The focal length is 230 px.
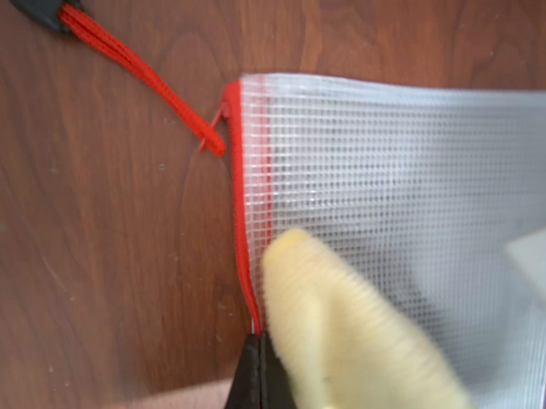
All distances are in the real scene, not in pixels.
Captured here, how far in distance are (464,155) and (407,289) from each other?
6.2 cm

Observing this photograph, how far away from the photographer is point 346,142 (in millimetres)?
97

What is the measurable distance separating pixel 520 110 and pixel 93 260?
0.198m

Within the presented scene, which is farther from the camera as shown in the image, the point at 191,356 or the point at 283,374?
the point at 191,356

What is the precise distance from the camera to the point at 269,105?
9.2cm

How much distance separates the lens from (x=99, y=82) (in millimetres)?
81

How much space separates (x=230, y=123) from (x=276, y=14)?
0.044 metres

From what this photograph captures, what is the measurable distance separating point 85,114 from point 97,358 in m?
0.090

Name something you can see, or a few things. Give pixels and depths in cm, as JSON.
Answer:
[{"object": "document bag", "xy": [399, 159], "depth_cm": 10.1}]

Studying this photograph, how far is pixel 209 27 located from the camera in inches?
3.42

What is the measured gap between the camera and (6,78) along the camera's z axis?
75 millimetres

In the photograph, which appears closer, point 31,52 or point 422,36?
point 31,52

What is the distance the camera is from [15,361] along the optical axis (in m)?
0.082

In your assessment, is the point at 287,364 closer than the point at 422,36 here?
Yes

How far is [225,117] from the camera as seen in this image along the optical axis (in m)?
0.089

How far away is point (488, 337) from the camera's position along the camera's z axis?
0.363 ft

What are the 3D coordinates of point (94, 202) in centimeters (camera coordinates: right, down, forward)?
(-6.8, -0.1, 8.3)

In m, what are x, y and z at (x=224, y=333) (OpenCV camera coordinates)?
(-0.021, 0.053, 0.098)
